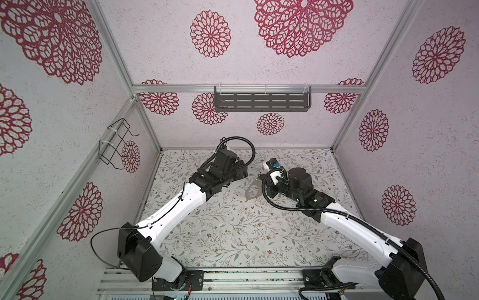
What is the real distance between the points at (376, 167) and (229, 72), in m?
0.86
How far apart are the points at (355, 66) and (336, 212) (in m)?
0.76
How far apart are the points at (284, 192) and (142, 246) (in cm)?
45.1
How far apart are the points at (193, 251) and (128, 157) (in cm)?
57.2
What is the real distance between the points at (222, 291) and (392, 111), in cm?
105.2
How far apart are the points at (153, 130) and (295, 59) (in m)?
0.89
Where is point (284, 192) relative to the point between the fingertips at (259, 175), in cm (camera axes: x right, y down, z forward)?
7.3, 5.4, -11.3
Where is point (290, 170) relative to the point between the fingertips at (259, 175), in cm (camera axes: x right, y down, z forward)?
8.0, -2.6, -16.5
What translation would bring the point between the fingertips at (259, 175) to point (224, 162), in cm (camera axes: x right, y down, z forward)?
-12.9, -5.1, -19.5
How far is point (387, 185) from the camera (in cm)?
85.2
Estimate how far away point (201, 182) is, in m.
0.54
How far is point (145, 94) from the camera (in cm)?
98.6
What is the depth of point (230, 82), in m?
0.94
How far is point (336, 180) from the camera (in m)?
1.08
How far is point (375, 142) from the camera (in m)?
0.93
